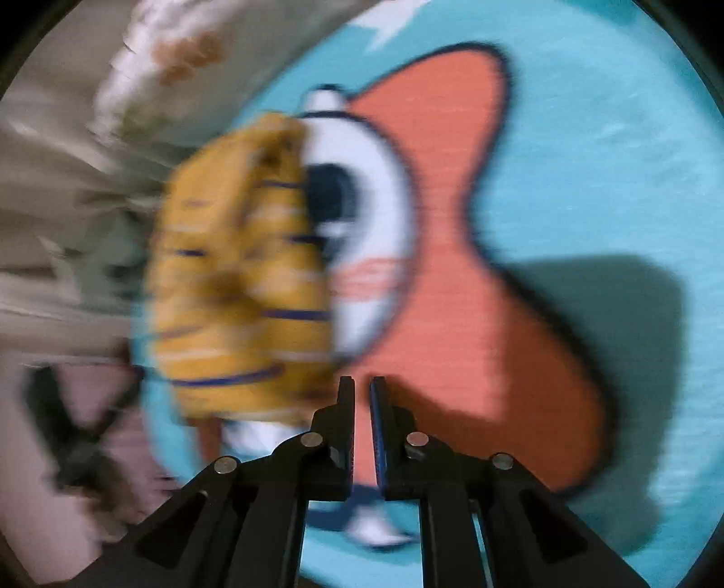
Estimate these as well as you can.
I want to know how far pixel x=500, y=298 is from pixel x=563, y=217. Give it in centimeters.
around 3.8cm
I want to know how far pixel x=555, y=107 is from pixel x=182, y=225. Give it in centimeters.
around 21.9cm
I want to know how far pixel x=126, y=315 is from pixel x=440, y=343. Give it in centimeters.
around 87.8cm
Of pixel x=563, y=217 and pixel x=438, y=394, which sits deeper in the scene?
pixel x=438, y=394
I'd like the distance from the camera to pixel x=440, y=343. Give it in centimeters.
around 10.2cm
